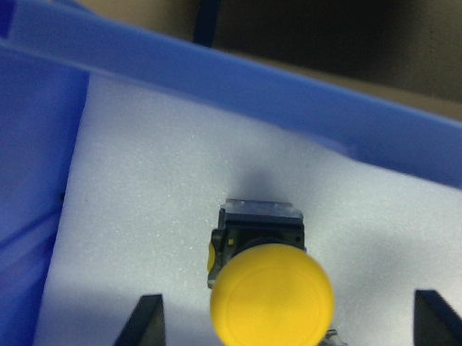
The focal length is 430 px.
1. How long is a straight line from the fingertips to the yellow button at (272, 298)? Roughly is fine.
4 centimetres.
